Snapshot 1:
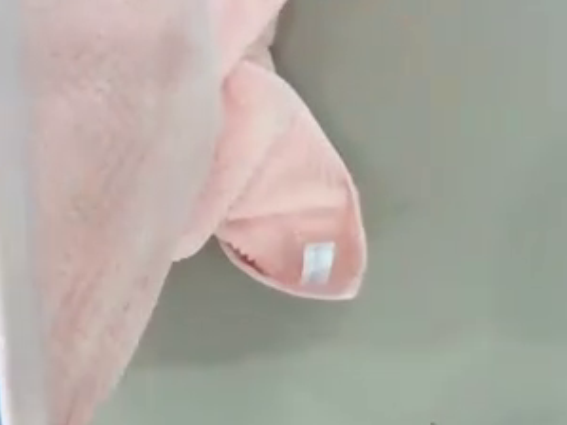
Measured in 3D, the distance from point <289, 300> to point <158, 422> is 173 mm.
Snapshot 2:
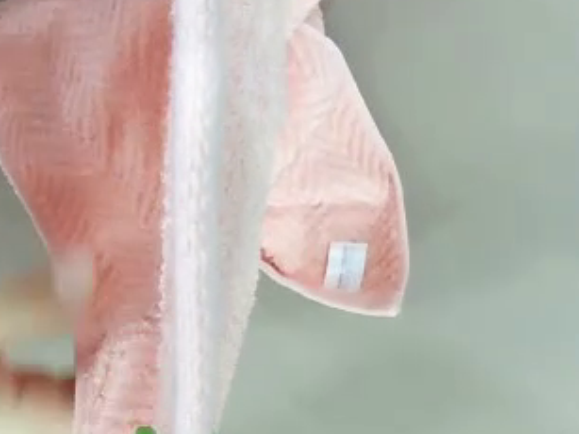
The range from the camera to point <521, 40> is 433 mm.
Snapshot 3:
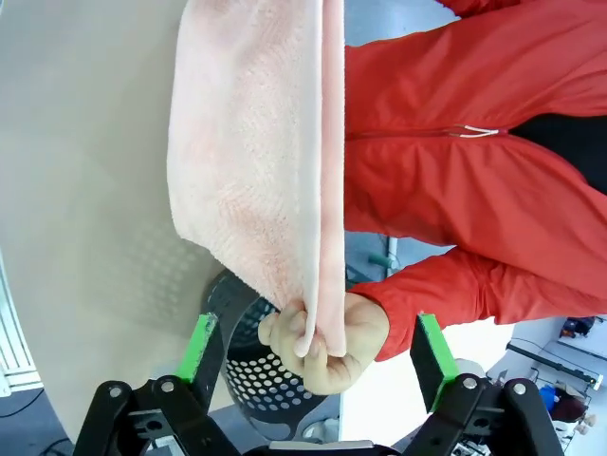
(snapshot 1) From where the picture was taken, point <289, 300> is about 561 mm away.
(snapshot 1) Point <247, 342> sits 573 mm from the camera.
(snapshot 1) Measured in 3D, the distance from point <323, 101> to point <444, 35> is 109 mm.
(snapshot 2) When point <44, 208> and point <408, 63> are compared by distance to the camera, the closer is point <44, 208>.
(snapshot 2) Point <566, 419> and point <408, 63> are 285 mm apart.
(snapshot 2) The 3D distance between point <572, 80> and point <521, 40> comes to 44 mm.
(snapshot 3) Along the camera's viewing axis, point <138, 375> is 552 mm out.
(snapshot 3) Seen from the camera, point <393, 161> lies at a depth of 521 mm.
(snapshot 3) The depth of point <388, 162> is 531 mm.
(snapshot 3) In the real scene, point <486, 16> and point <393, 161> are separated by 274 mm, point to point.
